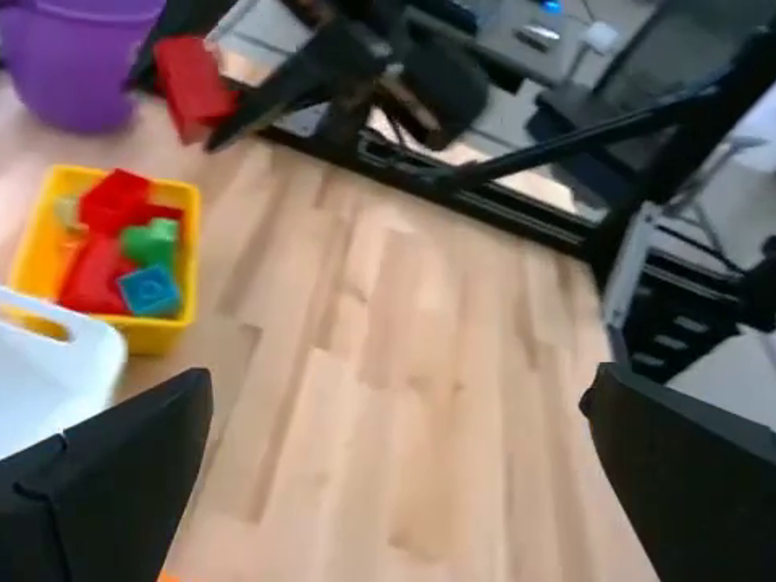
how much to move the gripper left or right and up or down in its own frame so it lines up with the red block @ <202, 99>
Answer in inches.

left: 2.7 inches, up: 2.3 inches

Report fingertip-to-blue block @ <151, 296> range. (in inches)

11.3 inches

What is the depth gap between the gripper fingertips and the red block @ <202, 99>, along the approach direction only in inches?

4.7 inches

